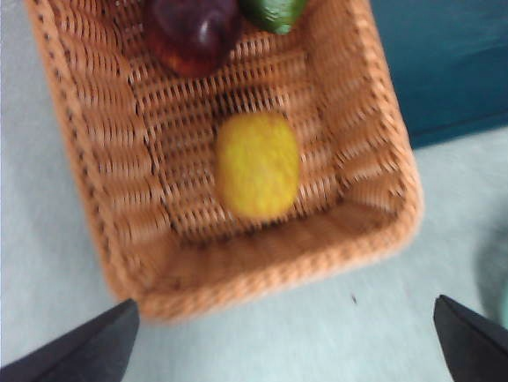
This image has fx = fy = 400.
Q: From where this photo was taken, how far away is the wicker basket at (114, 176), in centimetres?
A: It's 24.3 cm away.
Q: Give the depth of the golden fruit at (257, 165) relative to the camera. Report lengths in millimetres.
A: About 246 mm from the camera.
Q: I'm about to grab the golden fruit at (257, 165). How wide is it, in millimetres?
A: Around 54 mm across.
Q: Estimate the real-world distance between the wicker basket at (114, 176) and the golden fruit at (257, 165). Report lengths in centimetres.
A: Close to 8.6 cm.
